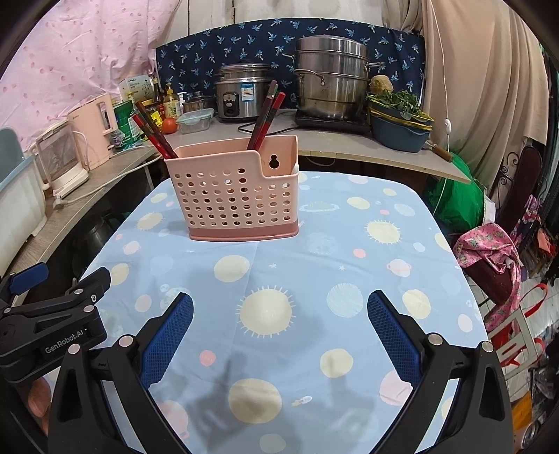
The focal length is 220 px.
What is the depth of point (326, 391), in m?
0.173
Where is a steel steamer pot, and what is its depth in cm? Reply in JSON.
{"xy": [332, 66], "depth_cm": 53.7}
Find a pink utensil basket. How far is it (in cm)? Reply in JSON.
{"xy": [236, 192], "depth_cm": 28.8}
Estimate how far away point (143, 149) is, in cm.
57.3
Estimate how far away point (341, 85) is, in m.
0.578
